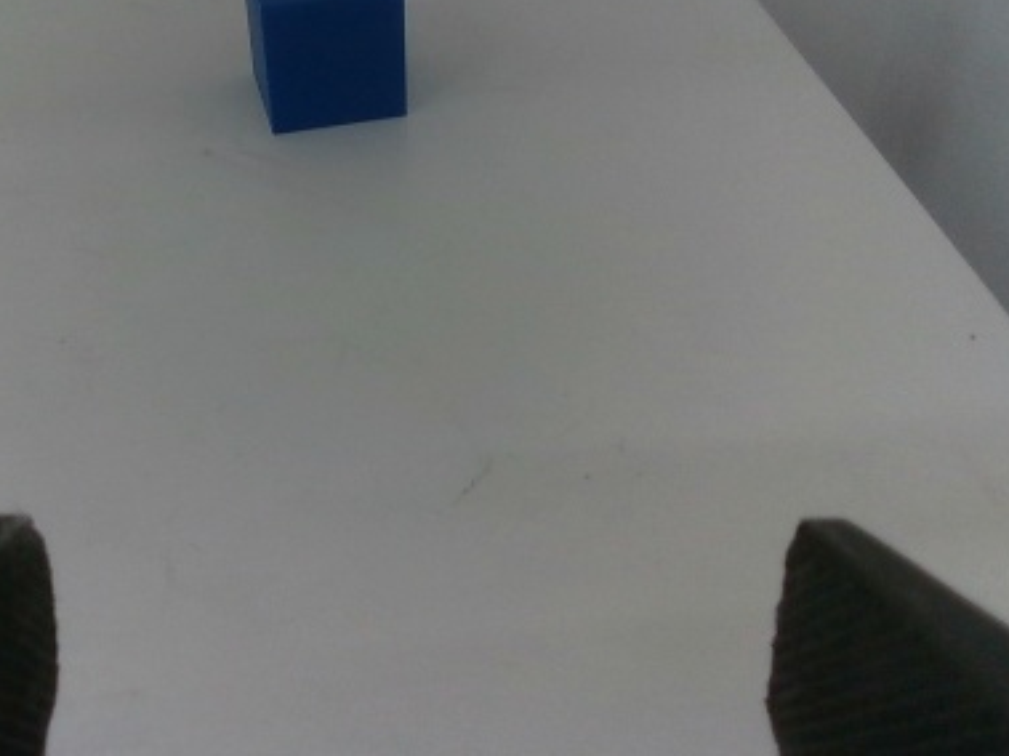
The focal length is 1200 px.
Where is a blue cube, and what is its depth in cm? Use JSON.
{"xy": [328, 38], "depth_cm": 42.8}
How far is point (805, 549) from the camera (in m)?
0.111
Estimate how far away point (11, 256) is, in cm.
39.4
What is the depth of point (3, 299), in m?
0.376
